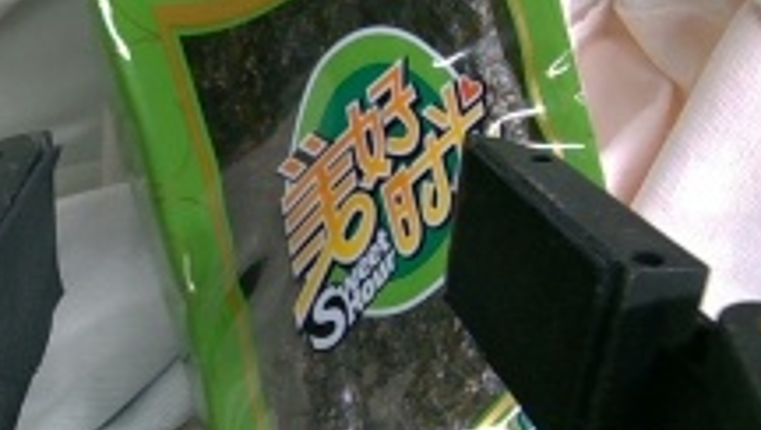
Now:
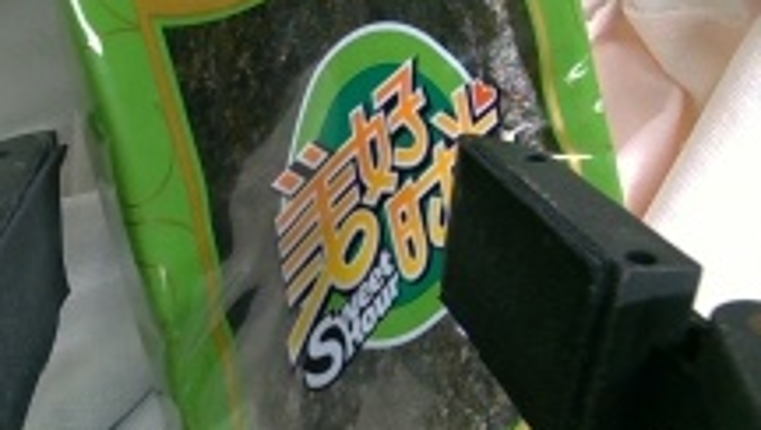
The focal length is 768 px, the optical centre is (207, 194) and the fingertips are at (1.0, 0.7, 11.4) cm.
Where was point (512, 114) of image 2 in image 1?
[498, 106]
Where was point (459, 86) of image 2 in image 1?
[447, 82]
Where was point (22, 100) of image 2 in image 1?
[57, 102]
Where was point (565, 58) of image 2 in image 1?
[546, 55]
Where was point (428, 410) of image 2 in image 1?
[424, 373]
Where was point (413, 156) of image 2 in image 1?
[406, 145]
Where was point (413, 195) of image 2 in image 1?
[407, 180]
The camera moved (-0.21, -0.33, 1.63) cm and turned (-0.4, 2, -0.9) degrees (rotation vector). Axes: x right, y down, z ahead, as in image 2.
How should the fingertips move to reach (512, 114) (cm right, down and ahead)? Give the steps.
Match in image 1: (498, 106)
Lens distortion: small
With the camera's turn undone = (498, 106) rotated by (0.4, -2, 0.9) degrees = (469, 106)
Parallax in x = 469 − 512 = -43 px
Pixels from centre = 469 − 207 = 262 px
Depth = (focal length × move right − pixels from centre × move ahead) ÷ parallax = (768 × (-0.21) − 262 × 1.63) ÷ (-43) = (-161.28 − 427.06) ÷ (-43) = -588.34 ÷ (-43) = 13.7 cm
Right of the camera = (x − centre x) × depth ÷ focal length = (512 − 207) × 13.7 ÷ 768 = 5.4 cm
Down from the camera = (y − centre y) × depth ÷ focal length = (114 − 194) × 13.7 ÷ 768 = -1.4 cm
From the fingertips = (right, down, depth) − fingertips = (5.4, -1.4, 13.7) − (1.0, 0.7, 11.4) = (4.4, -2.1, 2.3) cm
Between the fingers? no
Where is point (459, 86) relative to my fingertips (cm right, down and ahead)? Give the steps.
Match in image 1: (447, 82)
Lens distortion: small
With the camera's turn undone = (447, 82) rotated by (0.4, -2, 0.9) degrees = (420, 81)
Parallax in x = 420 − 459 = -39 px
Pixels from centre = 420 − 207 = 213 px
Depth = (focal length × move right − pixels from centre × move ahead) ÷ parallax = (768 × (-0.21) − 213 × 1.63) ÷ (-39) = (-161.28 − 347.19) ÷ (-39) = -508.47 ÷ (-39) = 13.0 cm
Right of the camera = (x − centre x) × depth ÷ focal length = (459 − 207) × 13.0 ÷ 768 = 4.3 cm
Down from the camera = (y − centre y) × depth ÷ focal length = (86 − 194) × 13.0 ÷ 768 = -1.8 cm
From the fingertips = (right, down, depth) − fingertips = (4.3, -1.8, 13.0) − (1.0, 0.7, 11.4) = (3.3, -2.5, 1.6) cm
Between the fingers? no
